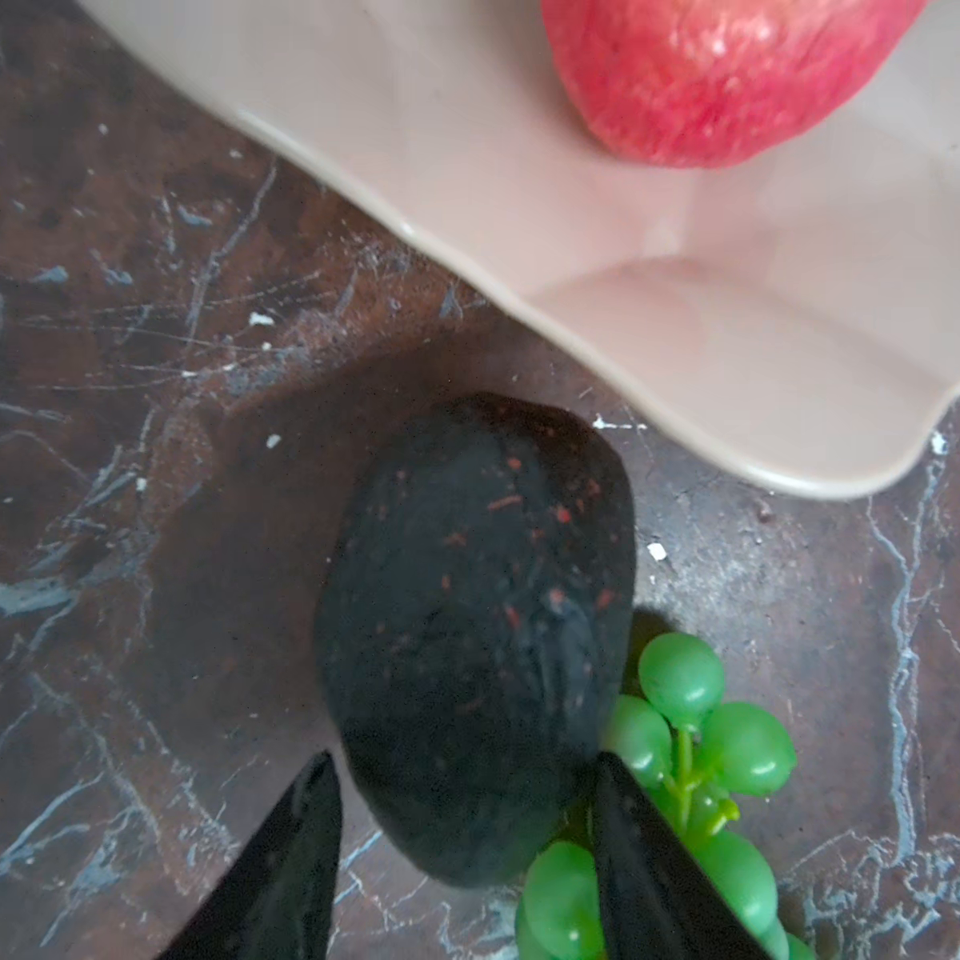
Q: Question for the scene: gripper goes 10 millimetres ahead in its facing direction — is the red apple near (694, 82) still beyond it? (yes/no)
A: Yes.
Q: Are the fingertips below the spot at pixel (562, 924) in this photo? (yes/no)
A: No.
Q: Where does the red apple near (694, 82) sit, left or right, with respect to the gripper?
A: Right.
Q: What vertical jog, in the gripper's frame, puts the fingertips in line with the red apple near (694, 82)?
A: Up: 100 millimetres.
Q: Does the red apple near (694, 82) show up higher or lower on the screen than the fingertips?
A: Higher.
